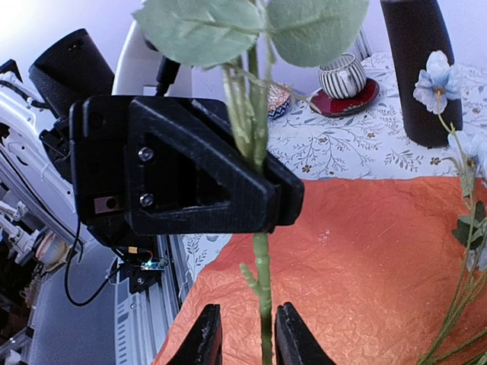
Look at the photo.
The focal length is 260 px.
Is less or more of the black vase found on the photo's left half than on its right half?
Answer:
less
If a banner gradually covered the image from the top down, which of the black vase or the blue bloom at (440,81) would be hidden first?
Answer:
the black vase
If the photo is trimmed a little at a time from the top, which of the black vase or the blue bloom gets cut off first?
Answer:
the black vase
With a left-right mirroring error, which side of the gripper would the blue bloom show up on in the camera image, right or left?
Answer:
left
During a right-to-left gripper sweep in the camera's view, is the black vase reached before or after the gripper's present spot?
Answer:
before
